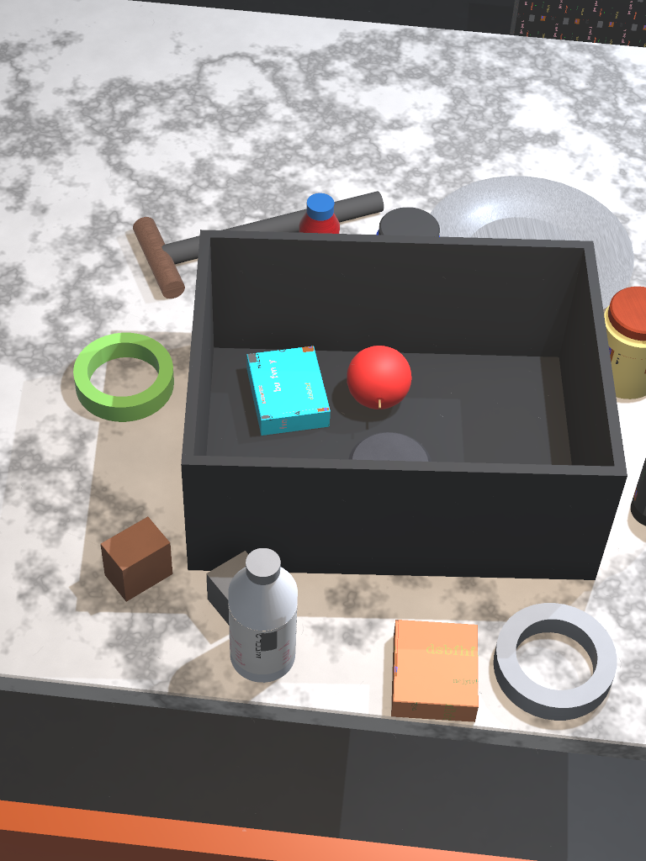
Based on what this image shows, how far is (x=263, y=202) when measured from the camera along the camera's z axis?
1.84m

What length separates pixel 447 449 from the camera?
160.8cm

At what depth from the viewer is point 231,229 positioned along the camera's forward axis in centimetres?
177.1

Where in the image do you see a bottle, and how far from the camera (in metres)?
[262, 618], 1.347 metres

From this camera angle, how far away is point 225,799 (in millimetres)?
2231

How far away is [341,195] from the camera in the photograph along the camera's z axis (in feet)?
6.07

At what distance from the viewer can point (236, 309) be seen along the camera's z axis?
1638mm

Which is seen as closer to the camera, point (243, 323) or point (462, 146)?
point (243, 323)

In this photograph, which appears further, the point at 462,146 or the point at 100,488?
the point at 462,146

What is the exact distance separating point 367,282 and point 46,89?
598 mm

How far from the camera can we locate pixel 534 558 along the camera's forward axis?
58.52 inches

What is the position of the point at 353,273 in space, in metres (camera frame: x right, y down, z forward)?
(0.032, -0.162, 1.595)

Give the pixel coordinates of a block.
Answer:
(136, 558)

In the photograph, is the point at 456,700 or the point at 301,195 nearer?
the point at 456,700

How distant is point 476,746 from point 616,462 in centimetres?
100.8

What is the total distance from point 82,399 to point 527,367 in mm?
481

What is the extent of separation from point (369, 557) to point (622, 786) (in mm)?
958

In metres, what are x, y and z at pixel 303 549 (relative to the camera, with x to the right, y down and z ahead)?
(-0.019, 0.114, 1.477)

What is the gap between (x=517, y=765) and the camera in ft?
7.48
